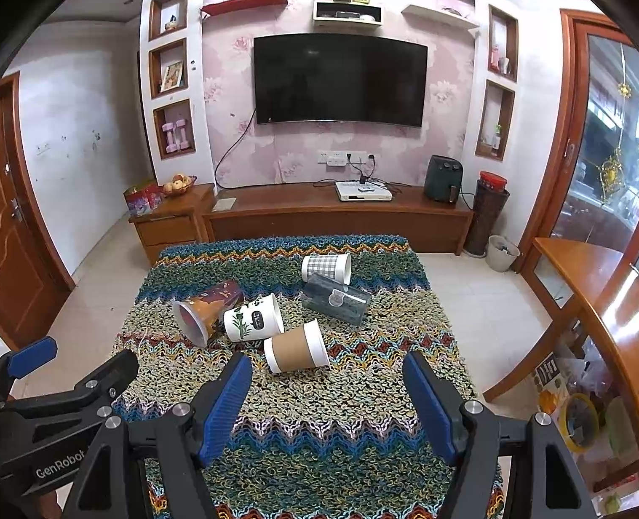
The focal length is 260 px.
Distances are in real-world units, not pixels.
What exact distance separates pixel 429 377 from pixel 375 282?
482 mm

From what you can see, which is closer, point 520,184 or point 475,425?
point 475,425

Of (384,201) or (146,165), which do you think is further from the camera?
(146,165)

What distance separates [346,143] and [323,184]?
0.356 meters

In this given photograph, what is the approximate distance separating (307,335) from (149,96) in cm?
195.5

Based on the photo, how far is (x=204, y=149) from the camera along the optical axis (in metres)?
1.599

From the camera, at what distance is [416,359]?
99mm

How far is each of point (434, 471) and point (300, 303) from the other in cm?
39.1

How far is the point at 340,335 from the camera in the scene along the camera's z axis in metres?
0.451

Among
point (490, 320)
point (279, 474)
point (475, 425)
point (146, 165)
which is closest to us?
point (475, 425)

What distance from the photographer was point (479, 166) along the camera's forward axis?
171.9cm

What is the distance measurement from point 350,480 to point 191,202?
1.600 meters

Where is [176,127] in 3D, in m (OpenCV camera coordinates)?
(-1.025, -0.982, 1.496)

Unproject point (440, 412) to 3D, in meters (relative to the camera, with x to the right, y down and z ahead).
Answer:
(0.040, 0.050, 0.068)

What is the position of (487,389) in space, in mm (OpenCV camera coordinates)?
(844, 633, 982)

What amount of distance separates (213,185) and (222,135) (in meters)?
0.374

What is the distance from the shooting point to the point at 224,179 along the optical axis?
185.2cm

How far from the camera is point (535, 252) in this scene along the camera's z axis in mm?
1528

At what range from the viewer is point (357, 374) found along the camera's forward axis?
382 millimetres

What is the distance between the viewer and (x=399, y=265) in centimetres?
60.8

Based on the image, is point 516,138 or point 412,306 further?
point 516,138

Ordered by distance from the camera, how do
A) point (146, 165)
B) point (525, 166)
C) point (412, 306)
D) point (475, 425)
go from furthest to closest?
point (146, 165)
point (525, 166)
point (412, 306)
point (475, 425)

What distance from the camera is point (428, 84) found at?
4.796 ft
